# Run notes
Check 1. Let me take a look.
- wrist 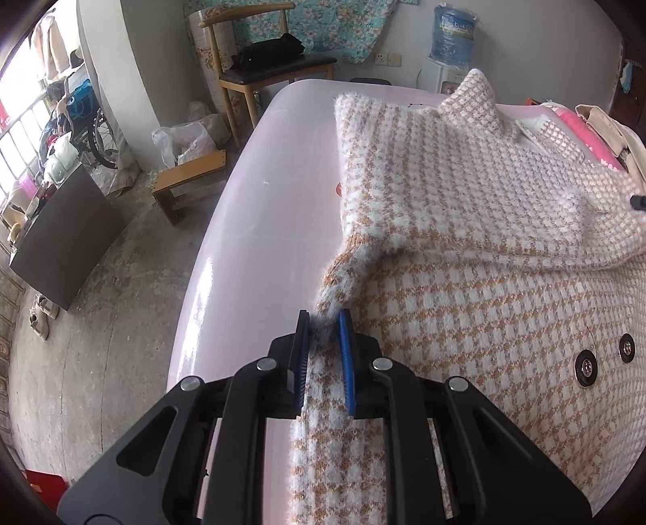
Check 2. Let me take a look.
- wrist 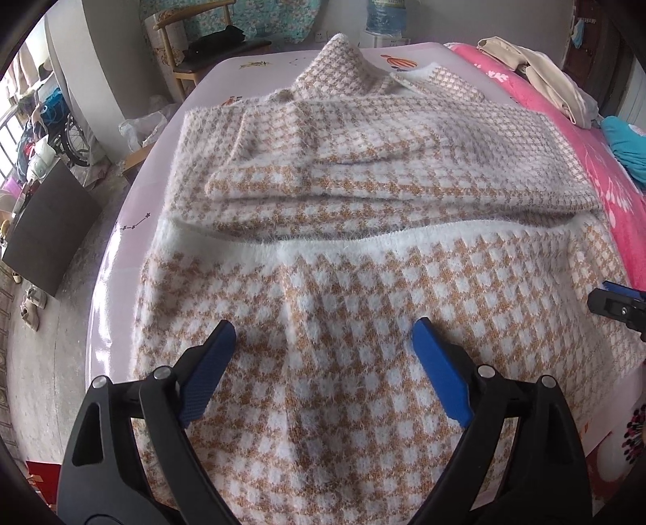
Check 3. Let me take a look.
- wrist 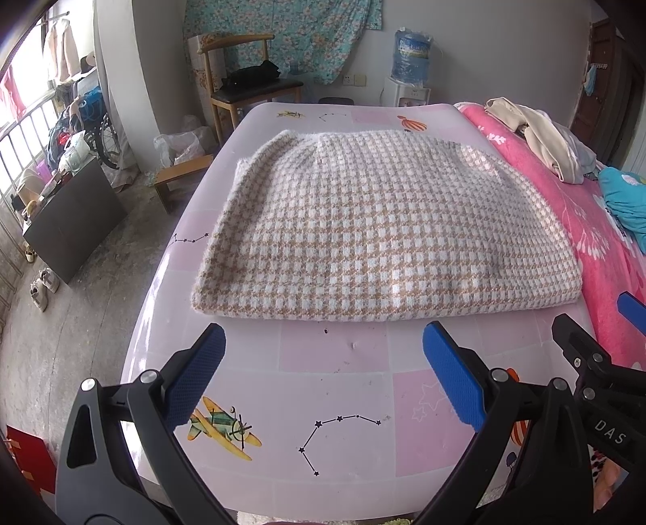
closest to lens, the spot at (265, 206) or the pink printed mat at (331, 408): the pink printed mat at (331, 408)
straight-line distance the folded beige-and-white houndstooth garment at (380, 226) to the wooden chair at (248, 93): 107.0 cm
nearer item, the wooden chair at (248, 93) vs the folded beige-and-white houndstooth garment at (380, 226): the folded beige-and-white houndstooth garment
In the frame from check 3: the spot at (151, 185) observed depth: 117.4 cm
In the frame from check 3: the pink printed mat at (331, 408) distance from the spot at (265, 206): 21.7 cm
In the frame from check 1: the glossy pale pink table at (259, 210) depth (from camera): 17.2 cm
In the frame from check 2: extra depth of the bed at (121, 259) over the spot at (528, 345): 7.5 cm
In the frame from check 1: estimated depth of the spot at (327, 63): 74.5 cm
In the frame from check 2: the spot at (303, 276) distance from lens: 12.6 cm
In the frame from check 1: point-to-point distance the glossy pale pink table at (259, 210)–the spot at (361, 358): 12.8 cm
